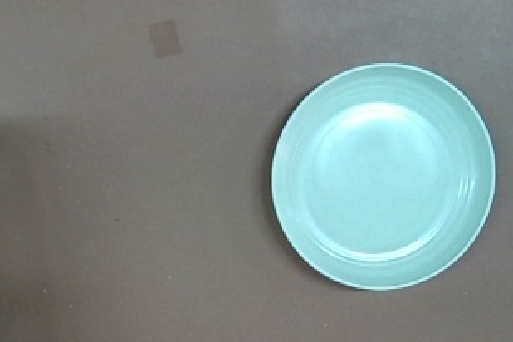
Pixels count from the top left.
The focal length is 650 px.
Operator: If the robot turns its camera a little to the right, does the plate seen at (382,175) move toward the middle of the view?
Robot: Yes
Operator: If one arm comes in from the left edge of the photo and another from the right, which arm is nearer to the plate seen at (382,175), right or left?
Robot: Right
